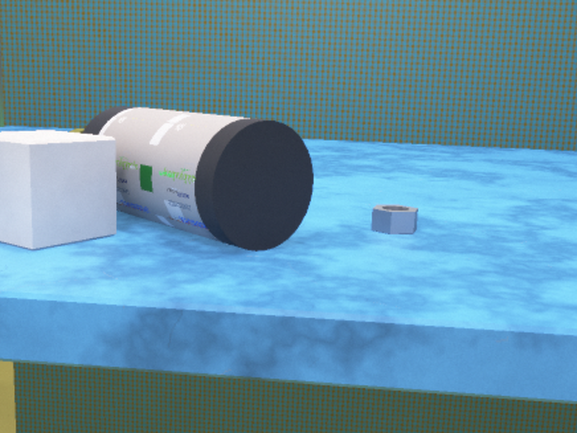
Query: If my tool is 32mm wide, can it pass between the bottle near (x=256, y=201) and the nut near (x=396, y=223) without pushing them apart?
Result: Yes
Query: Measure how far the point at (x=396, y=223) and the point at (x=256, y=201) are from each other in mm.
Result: ~103mm
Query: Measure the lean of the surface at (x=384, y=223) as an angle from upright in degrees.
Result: ~0°
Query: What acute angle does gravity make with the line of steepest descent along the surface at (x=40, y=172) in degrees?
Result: ~0°
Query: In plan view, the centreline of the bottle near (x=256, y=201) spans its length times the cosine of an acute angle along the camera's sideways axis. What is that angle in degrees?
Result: ~48°
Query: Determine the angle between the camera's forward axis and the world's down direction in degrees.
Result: ~80°
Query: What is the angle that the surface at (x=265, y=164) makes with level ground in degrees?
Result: ~90°
